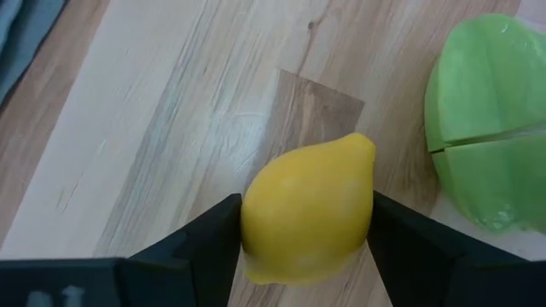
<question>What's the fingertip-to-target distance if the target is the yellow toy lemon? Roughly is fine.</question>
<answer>approx. 3 centimetres</answer>
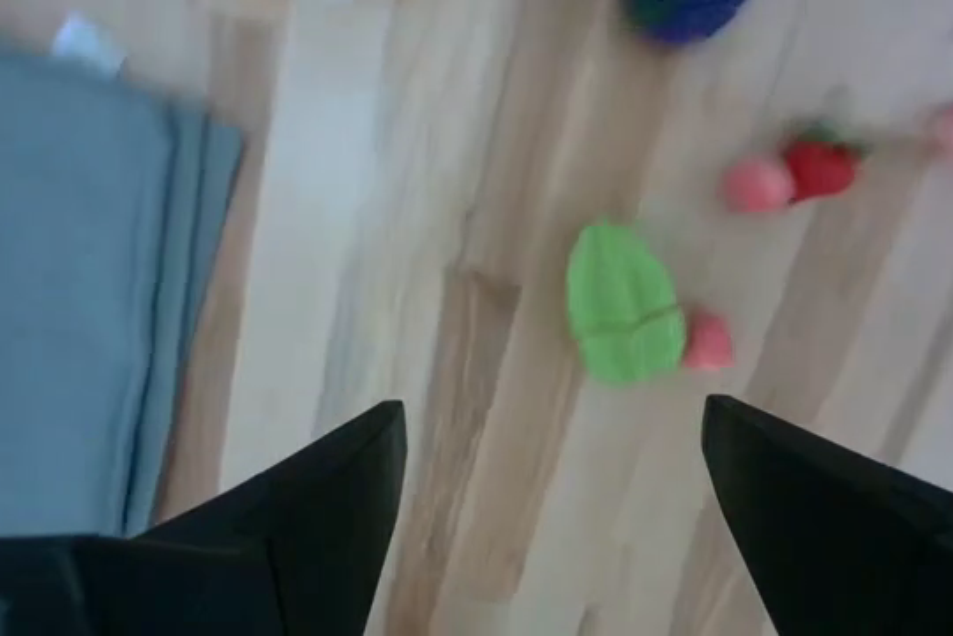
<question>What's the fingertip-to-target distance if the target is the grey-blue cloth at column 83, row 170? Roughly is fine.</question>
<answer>approx. 25 centimetres</answer>
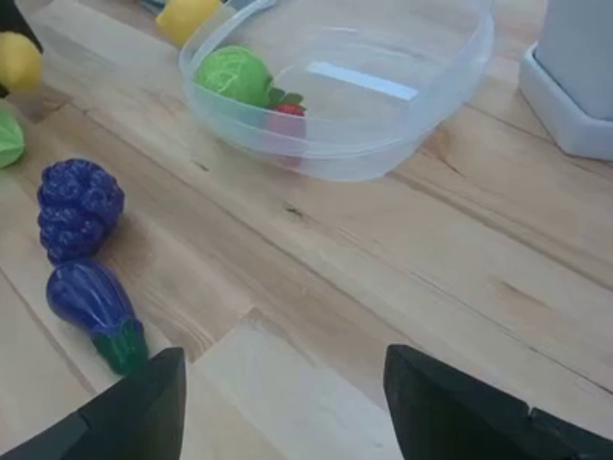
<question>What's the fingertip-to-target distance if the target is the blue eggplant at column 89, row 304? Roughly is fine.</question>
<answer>approx. 16 centimetres</answer>
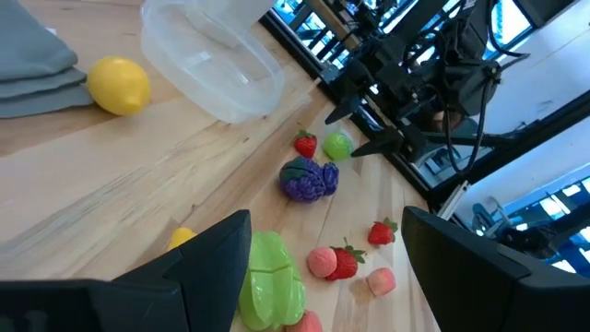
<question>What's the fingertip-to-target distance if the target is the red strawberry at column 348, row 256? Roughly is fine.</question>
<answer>approx. 22 centimetres</answer>
